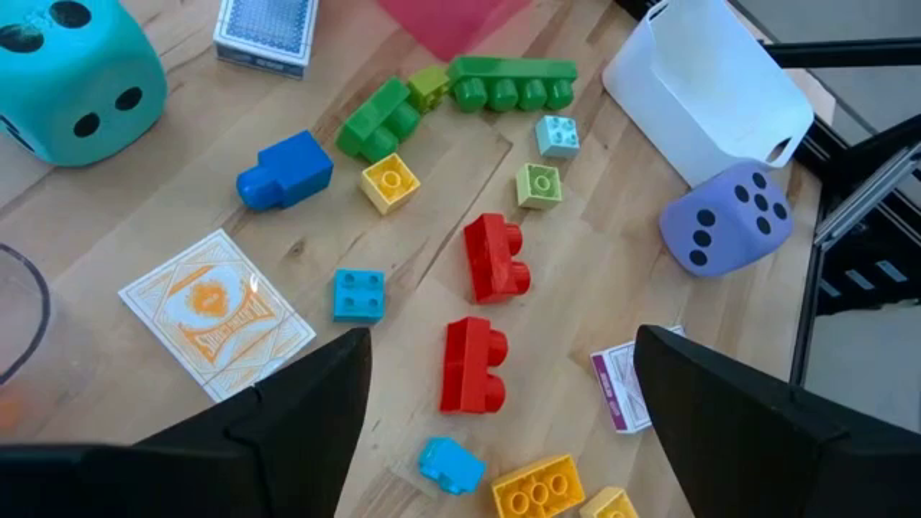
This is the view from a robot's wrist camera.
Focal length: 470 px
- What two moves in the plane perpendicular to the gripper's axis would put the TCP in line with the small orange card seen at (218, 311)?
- It's 15.7 centimeters left and 6.5 centimeters down in the gripper's frame.
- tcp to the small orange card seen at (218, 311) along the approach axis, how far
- Looks like 15.2 centimeters.
